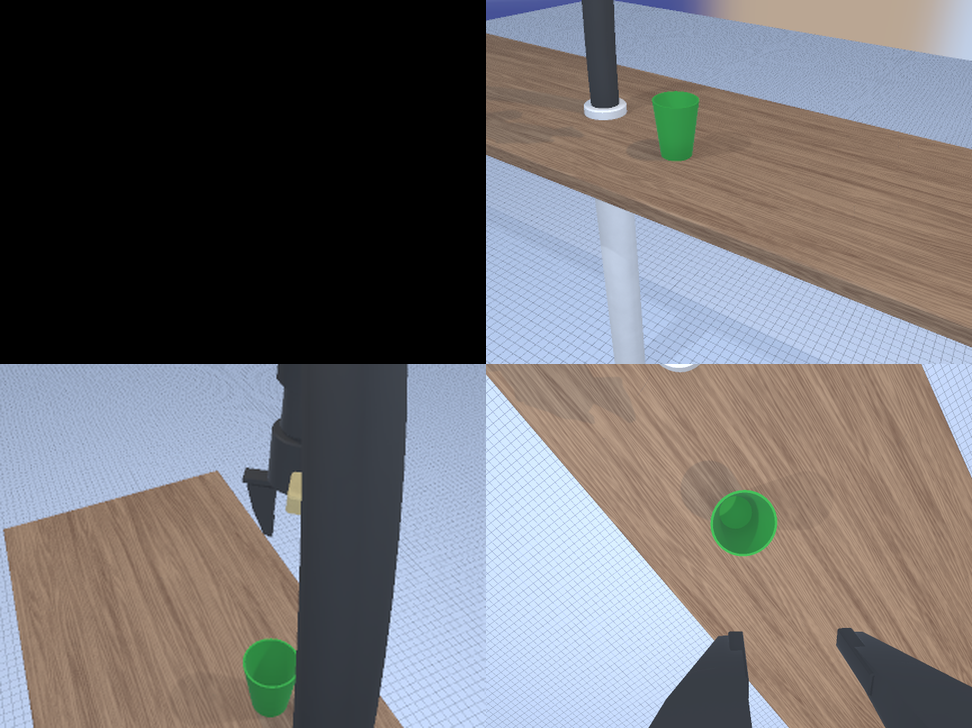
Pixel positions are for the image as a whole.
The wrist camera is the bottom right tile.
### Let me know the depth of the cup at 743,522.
roughly 17.8 inches

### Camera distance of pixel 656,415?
roughly 16.0 inches

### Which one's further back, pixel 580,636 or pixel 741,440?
pixel 580,636

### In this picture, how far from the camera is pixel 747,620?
roughly 19.7 inches

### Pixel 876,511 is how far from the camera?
roughly 18.4 inches

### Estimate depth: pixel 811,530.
roughly 18.4 inches

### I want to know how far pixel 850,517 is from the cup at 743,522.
roughly 7.0 inches

